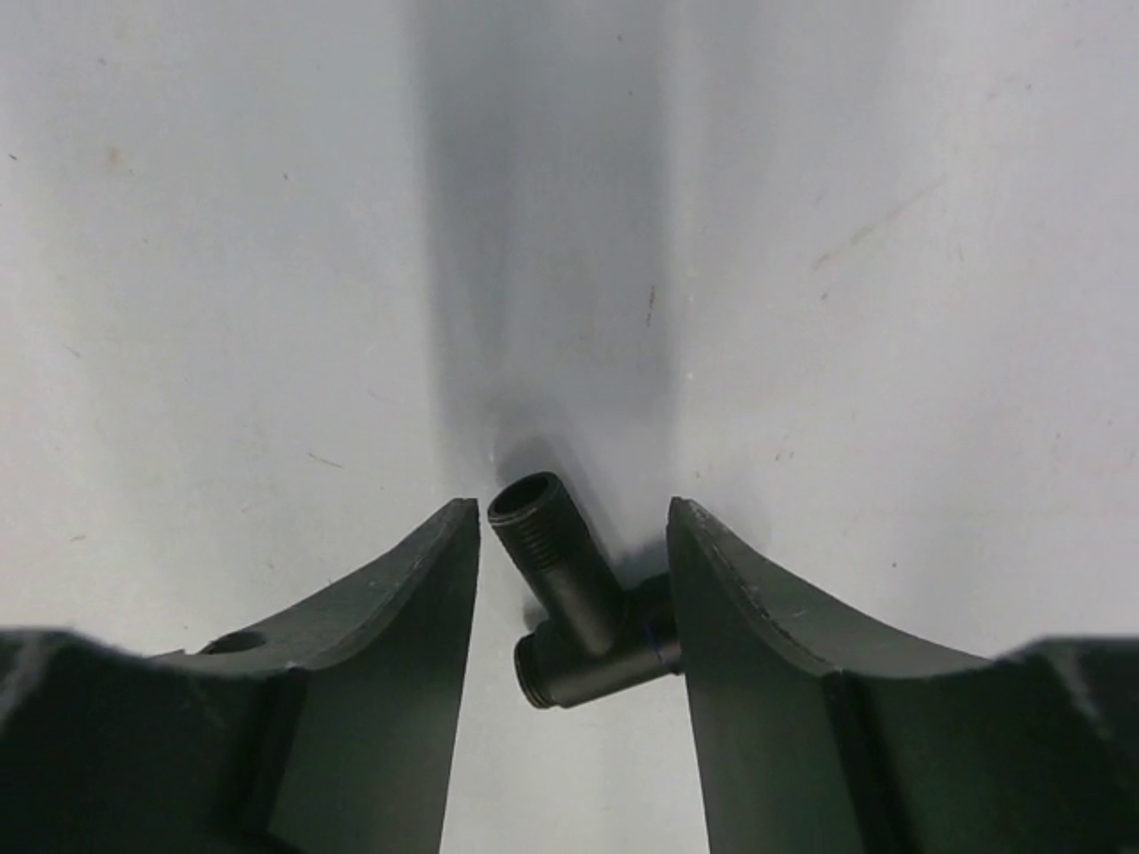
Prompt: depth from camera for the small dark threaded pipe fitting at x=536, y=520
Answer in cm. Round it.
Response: 16 cm

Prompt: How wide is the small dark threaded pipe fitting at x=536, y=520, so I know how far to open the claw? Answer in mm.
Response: 18 mm

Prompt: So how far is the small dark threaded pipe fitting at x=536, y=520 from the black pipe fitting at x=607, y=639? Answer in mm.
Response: 40 mm

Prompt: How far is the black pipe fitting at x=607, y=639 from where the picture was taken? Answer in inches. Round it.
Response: 7 in

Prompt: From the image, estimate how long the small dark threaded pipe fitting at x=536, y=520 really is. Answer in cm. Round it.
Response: 5 cm

